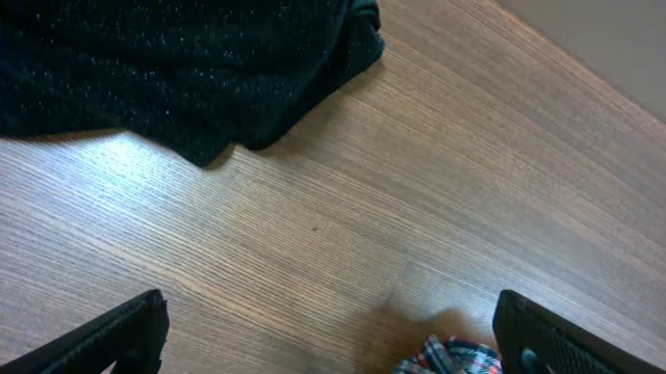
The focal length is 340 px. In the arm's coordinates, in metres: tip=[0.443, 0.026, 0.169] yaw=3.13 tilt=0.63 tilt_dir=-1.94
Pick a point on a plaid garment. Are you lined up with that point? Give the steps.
Plaid garment: at (459, 356)
Going straight down, the gripper lands at: (275, 256)
Gap right in the image ~ 0.156 m
Gap up in the image ~ -0.084 m
Image right, in the arm's axes = (cos(yaw), sin(yaw)) = (cos(3.13), sin(3.13)) = (-1.000, 0.012)
Image up, in the arm's axes = (-sin(yaw), cos(yaw)) = (-0.012, -1.000)
Move = gap right * image right + gap up * image up = 0.156 * (-1.000, 0.012) + (-0.084) * (-0.012, -1.000) = (-0.155, 0.086) m
New position = tip + move = (0.443, 0.026) + (-0.155, 0.086) = (0.288, 0.112) m
Length of the move = sqrt((-0.155)**2 + 0.086**2) = 0.177 m
Lined up (within 0.02 m)? 0.177 >= 0.02, so no
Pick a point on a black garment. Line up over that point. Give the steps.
Black garment: at (202, 73)
Going straight down, the gripper lands at: (275, 256)
Gap right in the image ~ -0.054 m
Gap up in the image ~ 0.116 m
Image right, in the arm's axes = (cos(yaw), sin(yaw)) = (cos(3.13), sin(3.13)) = (-1.000, 0.012)
Image up, in the arm's axes = (-sin(yaw), cos(yaw)) = (-0.012, -1.000)
Move = gap right * image right + gap up * image up = -0.054 * (-1.000, 0.012) + 0.116 * (-0.012, -1.000) = (0.053, -0.117) m
New position = tip + move = (0.443, 0.026) + (0.053, -0.117) = (0.496, -0.091) m
Length of the move = sqrt(0.053**2 + (-0.117)**2) = 0.128 m
Lined up before the move (within 0.02 m)? 0.128 >= 0.02, so no
